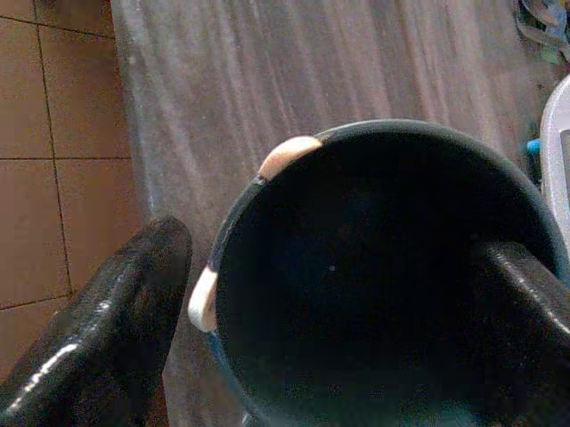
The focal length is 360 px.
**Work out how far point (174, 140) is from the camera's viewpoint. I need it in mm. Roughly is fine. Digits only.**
145

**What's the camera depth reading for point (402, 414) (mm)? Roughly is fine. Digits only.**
88

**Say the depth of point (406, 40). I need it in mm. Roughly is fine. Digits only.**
242

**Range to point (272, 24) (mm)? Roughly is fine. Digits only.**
175

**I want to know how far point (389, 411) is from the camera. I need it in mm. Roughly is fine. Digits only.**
90

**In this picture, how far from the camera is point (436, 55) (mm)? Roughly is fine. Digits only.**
265

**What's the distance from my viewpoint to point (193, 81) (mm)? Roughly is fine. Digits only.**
150

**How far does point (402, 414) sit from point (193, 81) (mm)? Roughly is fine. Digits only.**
141

